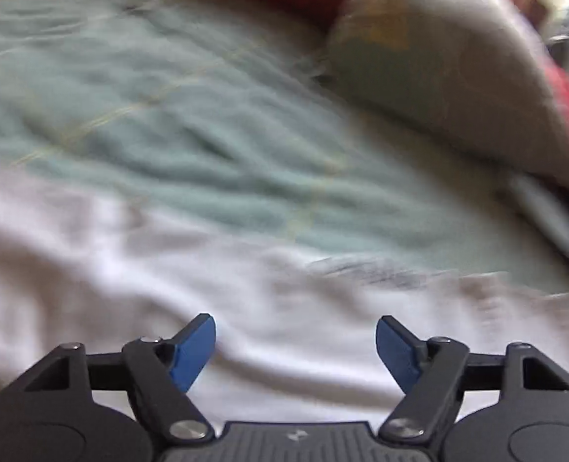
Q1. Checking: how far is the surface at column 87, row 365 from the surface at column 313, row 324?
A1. The segment joining the surface at column 87, row 365 and the surface at column 313, row 324 has a length of 5.4 inches.

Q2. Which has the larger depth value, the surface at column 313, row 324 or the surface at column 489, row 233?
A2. Of the surface at column 313, row 324 and the surface at column 489, row 233, the more distant from the viewpoint is the surface at column 489, row 233.

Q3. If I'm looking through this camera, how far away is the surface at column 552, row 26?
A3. From the look of it, the surface at column 552, row 26 is 50.3 inches from the camera.

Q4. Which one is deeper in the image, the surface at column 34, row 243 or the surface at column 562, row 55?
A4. Between the surface at column 34, row 243 and the surface at column 562, row 55, the one that lies farther from the camera is the surface at column 562, row 55.

